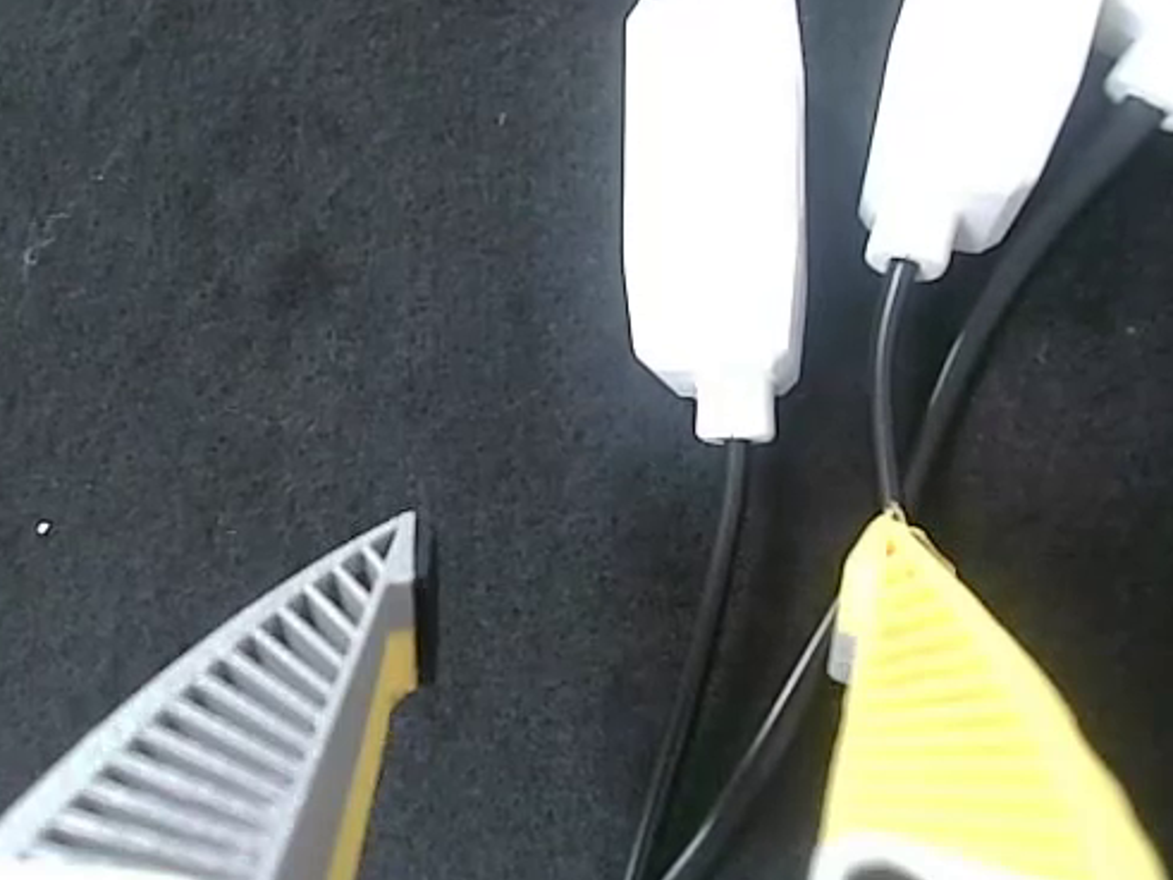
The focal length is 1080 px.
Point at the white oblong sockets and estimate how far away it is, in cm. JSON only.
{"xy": [715, 197], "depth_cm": 13.8}
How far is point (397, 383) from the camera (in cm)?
17.2
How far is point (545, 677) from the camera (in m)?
0.15
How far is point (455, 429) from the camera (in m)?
0.17
